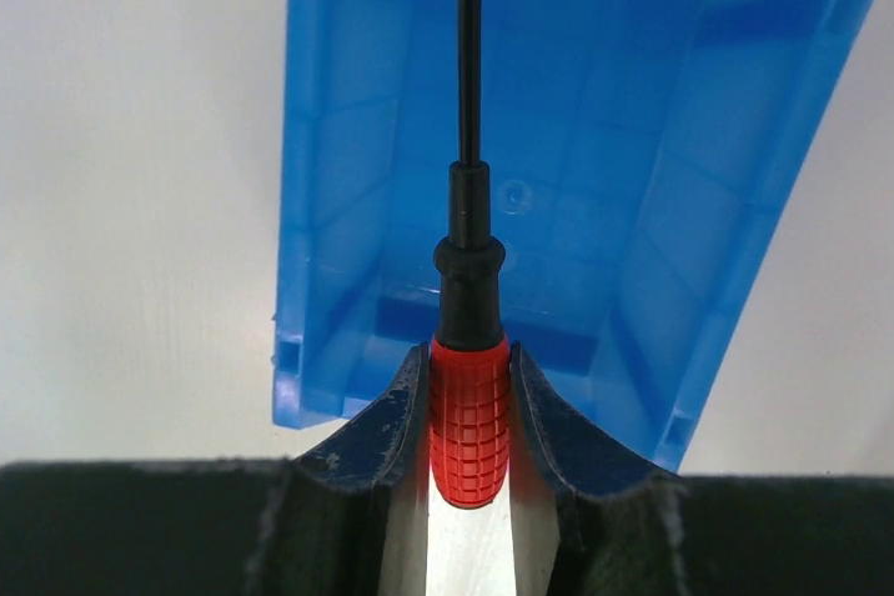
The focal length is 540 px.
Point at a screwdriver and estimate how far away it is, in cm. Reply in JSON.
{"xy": [468, 346], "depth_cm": 12.8}
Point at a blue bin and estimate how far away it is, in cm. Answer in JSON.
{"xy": [656, 96], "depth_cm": 25.1}
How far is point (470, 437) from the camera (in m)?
0.126
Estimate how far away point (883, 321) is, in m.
0.287
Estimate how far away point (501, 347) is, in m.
0.132
